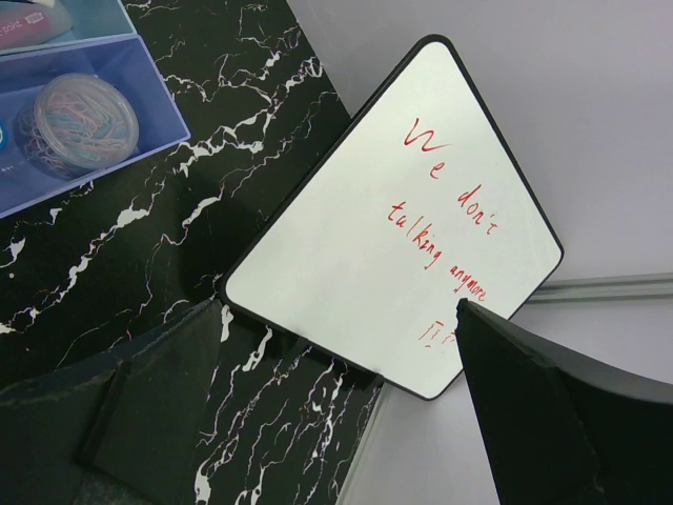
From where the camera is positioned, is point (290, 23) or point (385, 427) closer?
point (290, 23)

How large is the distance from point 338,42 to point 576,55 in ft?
0.906

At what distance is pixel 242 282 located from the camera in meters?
0.366

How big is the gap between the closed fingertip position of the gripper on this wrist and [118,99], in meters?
0.241

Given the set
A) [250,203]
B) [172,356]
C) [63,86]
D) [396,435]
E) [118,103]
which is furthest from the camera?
[396,435]

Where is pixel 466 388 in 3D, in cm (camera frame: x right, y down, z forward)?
(18.7, 19.6, 61.1)

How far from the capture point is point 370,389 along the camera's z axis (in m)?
0.517

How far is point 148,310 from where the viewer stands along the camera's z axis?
1.107ft

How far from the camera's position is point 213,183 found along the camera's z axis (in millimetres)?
400

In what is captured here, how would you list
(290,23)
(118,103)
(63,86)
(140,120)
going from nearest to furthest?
1. (63,86)
2. (118,103)
3. (140,120)
4. (290,23)

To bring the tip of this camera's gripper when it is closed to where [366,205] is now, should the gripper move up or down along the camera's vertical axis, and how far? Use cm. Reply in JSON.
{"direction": "up", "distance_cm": 6.8}

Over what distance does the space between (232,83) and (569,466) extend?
0.447m

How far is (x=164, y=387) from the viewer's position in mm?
102

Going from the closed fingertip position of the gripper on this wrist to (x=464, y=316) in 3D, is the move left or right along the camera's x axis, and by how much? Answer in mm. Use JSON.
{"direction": "right", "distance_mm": 44}

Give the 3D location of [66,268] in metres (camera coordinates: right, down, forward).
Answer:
(-0.198, 0.009, 0.295)

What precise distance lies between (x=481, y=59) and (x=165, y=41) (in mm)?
335

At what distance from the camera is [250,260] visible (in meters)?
0.359

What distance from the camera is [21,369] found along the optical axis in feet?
0.881

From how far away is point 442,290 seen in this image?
0.504 meters

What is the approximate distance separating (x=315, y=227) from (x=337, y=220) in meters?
0.021

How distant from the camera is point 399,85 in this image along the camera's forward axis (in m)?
0.344

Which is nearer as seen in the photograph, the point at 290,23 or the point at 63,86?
the point at 63,86

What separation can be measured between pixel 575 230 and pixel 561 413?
1.876ft

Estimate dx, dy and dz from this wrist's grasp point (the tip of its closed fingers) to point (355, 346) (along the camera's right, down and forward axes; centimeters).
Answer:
(1.9, 8.4, 32.8)

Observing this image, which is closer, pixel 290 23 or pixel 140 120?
pixel 140 120

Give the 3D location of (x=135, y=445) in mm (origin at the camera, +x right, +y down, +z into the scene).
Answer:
(-44, 41, 88)

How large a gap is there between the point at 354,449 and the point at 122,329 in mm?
327
